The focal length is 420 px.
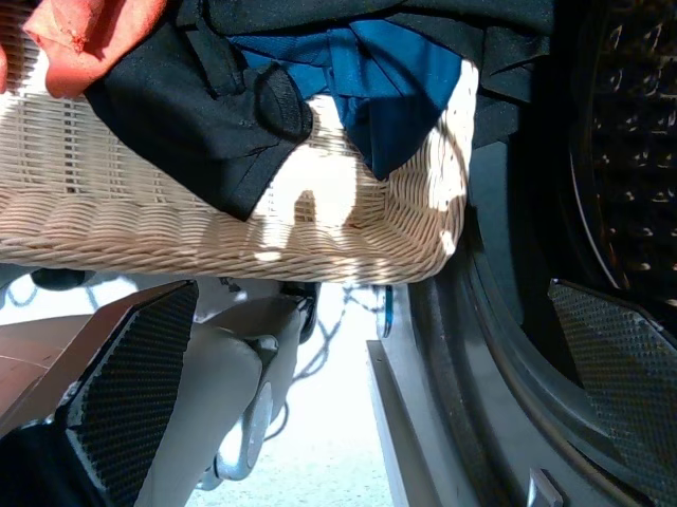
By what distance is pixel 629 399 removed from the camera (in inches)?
3.19

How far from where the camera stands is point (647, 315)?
0.075 meters

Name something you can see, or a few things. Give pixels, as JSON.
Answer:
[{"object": "dark grey washing machine", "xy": [624, 158]}]

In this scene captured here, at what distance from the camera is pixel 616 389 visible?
0.277ft

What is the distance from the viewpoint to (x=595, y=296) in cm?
8.9

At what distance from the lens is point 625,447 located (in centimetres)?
8.3

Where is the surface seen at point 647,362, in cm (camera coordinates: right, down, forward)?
(5.7, 2.0, 7.5)

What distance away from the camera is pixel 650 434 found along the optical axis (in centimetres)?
7.6

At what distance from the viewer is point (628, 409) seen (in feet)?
0.266

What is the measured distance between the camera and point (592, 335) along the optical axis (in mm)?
90
